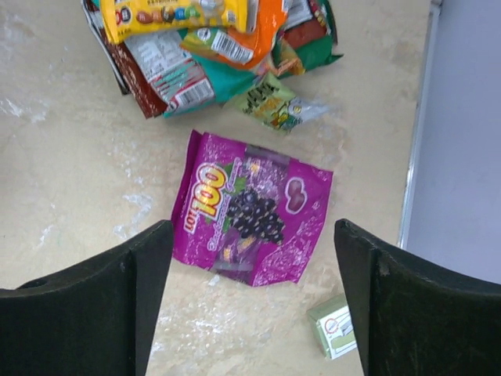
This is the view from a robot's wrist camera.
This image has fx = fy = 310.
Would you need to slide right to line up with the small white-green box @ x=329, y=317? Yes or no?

yes

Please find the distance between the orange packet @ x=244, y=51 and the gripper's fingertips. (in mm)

around 186mm

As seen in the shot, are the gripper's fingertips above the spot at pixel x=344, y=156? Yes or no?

no

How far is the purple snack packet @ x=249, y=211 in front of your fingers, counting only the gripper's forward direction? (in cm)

around 10cm

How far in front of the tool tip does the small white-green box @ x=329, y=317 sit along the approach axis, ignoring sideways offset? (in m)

around 0.03m

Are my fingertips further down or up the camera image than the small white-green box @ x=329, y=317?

up

